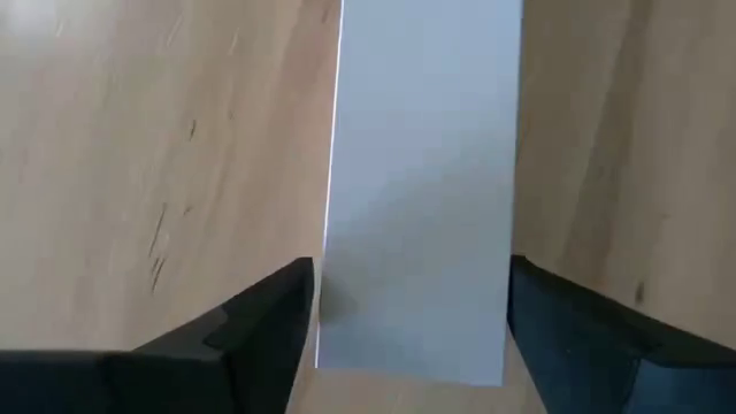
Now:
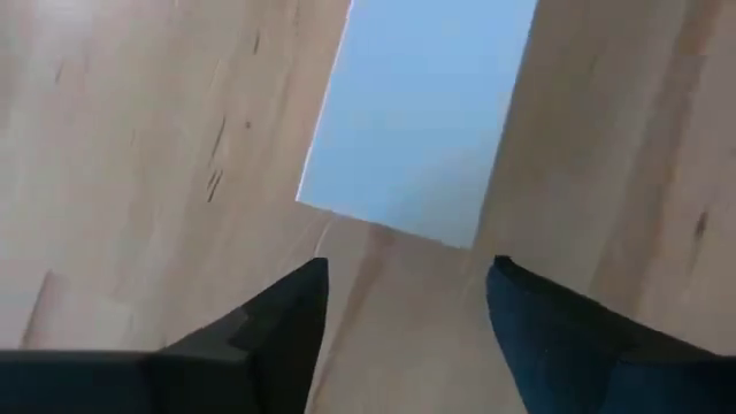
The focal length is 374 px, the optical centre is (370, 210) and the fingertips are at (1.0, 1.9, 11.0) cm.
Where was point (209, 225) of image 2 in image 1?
[154, 313]
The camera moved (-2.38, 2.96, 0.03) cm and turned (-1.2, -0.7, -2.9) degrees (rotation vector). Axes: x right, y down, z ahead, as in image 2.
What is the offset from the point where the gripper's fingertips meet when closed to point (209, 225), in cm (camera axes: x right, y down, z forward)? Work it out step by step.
Same point in image 1: (154, 313)
Lens distortion: small
Without the rotation = (154, 313) rotated by (1.2, 0.7, 2.9) degrees = (156, 293)
Parallax in y = 293 - 225 = 68 px
Pixels from centre = 293 - 210 = 83 px
Depth = (focal length · move down - pixels from centre · move ahead) / parallax = (374 · 2.96 - 83 · 0.03) / 68 = (1107.04 - 2.49) / 68 = 1104.55 / 68 = 16.2 cm
Right of the camera = (x - centre x) · depth / focal length = (209 - 370) · 16.2 / 374 = -7.0 cm
Down from the camera = (y - centre y) · depth / focal length = (225 - 210) · 16.2 / 374 = 0.6 cm
Offset = (right, down, depth) - fingertips = (-7.0, 0.6, 16.2) - (1.0, 1.9, 11.0) = (-8.0, -1.3, 5.2) cm
Would closing now pinch that exact spot? no
